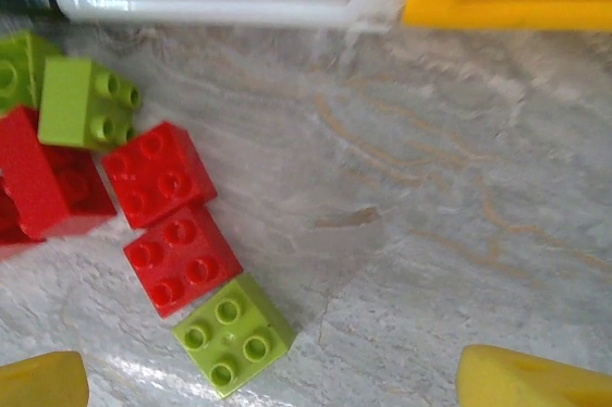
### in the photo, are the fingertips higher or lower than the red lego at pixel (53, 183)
Lower

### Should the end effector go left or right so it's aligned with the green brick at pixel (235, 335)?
Left

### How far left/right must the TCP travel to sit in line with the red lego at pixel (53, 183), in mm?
79 millimetres left

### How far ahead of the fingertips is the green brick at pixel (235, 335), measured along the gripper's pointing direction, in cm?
Approximately 4.8 centimetres

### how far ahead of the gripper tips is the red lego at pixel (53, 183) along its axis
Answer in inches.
Approximately 2.9 inches

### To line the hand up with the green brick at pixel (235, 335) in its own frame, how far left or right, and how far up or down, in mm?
12 millimetres left and 33 millimetres down

